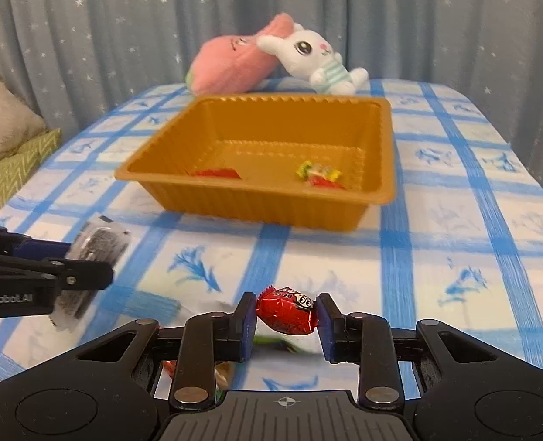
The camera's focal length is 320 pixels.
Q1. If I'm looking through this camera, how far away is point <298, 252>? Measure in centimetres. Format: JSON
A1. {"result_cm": 28.7}

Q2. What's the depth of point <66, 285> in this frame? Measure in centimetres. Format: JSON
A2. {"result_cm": 15.2}

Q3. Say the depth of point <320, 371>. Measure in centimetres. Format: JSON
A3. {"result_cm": 19.8}

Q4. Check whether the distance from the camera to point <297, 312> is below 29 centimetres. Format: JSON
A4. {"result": true}

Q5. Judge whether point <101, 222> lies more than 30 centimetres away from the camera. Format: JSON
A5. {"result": false}

